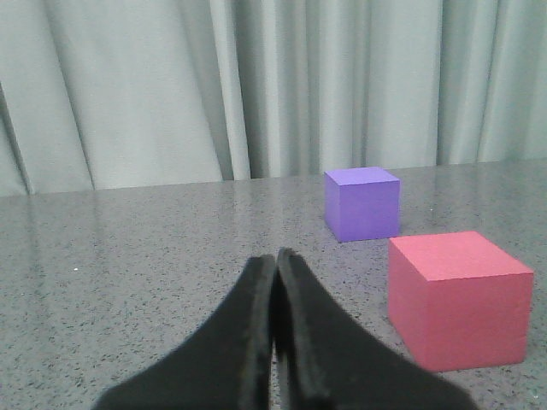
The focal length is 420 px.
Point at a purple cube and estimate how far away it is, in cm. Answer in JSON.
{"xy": [361, 196], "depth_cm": 40.6}
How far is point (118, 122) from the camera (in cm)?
63.3
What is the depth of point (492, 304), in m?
0.231
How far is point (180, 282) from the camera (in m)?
0.355
